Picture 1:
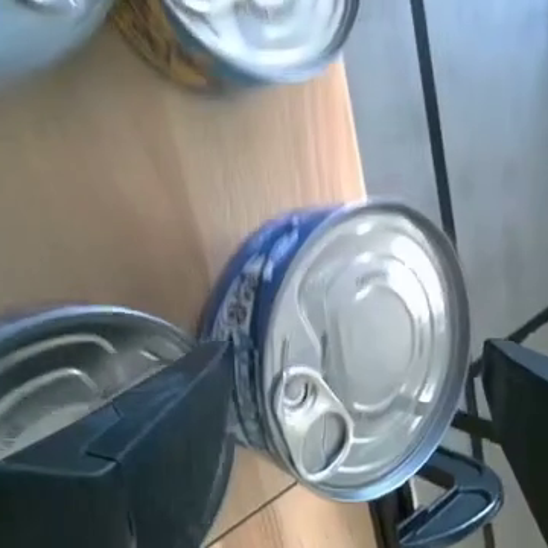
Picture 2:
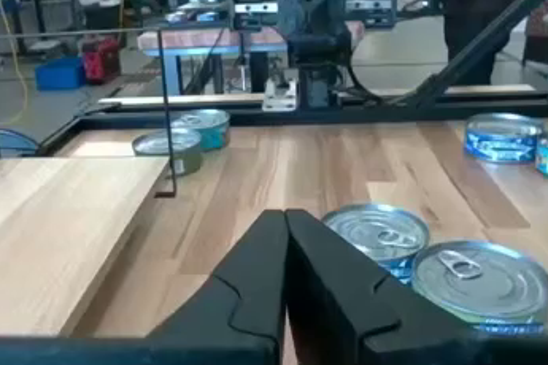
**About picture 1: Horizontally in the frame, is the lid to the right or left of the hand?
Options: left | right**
left

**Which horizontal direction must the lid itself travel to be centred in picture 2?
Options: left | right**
left

